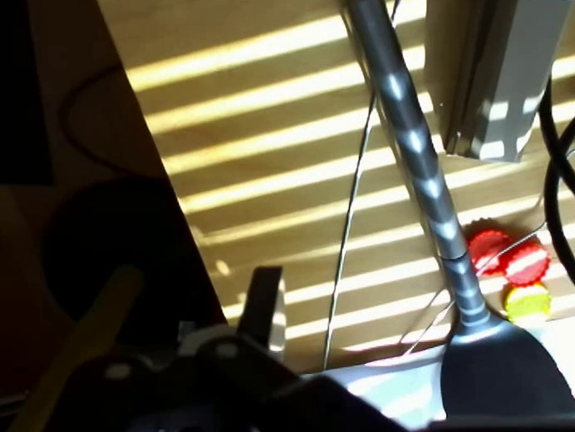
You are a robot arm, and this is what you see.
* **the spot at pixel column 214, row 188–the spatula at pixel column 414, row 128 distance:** 12.5 centimetres.
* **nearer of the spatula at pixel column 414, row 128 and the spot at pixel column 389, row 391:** The spatula at pixel column 414, row 128.
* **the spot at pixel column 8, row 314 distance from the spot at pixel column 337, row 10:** 120.4 centimetres.
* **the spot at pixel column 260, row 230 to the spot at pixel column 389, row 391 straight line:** 14.3 centimetres.
